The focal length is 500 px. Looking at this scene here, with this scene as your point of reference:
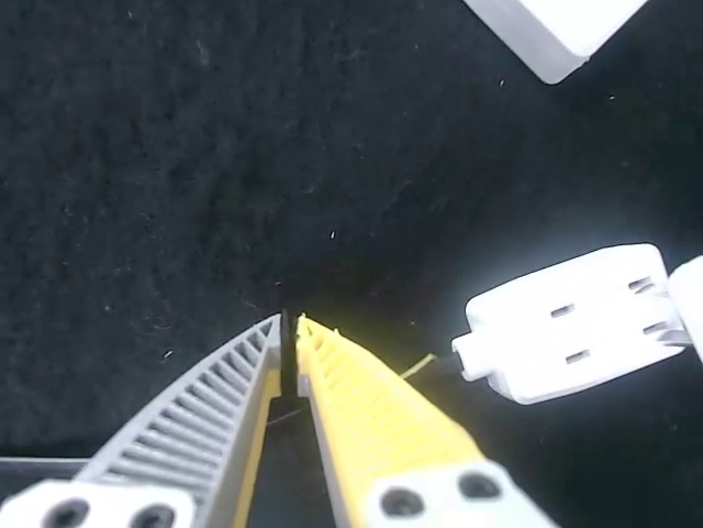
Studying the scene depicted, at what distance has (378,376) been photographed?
0.100 m

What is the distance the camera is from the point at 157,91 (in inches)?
5.13

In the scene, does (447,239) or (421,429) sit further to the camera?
(447,239)

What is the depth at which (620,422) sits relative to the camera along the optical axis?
140 mm

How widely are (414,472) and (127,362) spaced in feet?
0.276

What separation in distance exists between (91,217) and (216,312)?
0.040 meters

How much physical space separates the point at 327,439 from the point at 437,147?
8.5cm

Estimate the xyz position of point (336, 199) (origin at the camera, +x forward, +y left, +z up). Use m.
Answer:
(0.135, 0.001, 0.015)

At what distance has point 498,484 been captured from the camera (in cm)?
7.2

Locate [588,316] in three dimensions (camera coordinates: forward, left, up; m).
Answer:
(0.123, -0.061, -0.014)

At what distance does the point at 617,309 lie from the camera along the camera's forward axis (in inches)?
4.85

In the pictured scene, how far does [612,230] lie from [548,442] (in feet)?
0.203

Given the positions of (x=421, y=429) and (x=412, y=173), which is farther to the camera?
(x=412, y=173)

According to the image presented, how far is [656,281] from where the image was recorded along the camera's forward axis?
4.88 inches

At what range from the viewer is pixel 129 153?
12.9cm

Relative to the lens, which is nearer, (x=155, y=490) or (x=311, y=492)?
(x=155, y=490)

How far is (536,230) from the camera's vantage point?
14.0cm

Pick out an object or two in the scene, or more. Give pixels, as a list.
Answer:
- thin black cable (288, 364)
